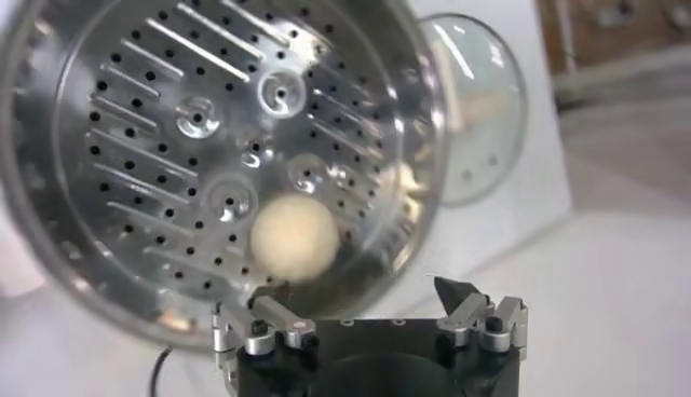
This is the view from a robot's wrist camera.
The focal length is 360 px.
Which is nearest the camera out of the point at (x=208, y=339) and the point at (x=389, y=347)?
Answer:
The point at (x=389, y=347).
what's the real distance the point at (x=389, y=347) to the point at (x=208, y=339)
Answer in millimetres. A rough figure will do. Don't use digits.
Answer:
One hundred fifty-five millimetres.
What is the Euclidean distance between the point at (x=663, y=377) and the point at (x=332, y=49)? Answer in millimetres. A rough figure will do. Don't use digits.
Answer:
Four hundred sixty-five millimetres.
